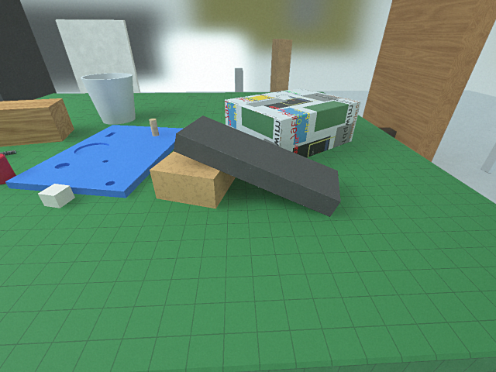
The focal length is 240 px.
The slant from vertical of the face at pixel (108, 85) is 9°.
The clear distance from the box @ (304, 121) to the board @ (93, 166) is 7.2 centimeters.
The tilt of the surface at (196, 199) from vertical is 0°.
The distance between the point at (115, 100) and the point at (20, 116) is 13.9 centimeters.
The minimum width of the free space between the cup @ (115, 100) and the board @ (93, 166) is 3.1 centimeters.
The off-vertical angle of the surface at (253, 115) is 0°.
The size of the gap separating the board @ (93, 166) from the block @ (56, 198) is 0.5 centimeters.
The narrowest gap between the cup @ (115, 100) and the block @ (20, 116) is 4.2 centimeters.
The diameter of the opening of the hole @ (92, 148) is 4.6 centimeters.
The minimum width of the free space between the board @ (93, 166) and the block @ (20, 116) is 4.9 centimeters.
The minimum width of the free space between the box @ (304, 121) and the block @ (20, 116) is 26.8 centimeters.
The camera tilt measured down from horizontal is 32°.
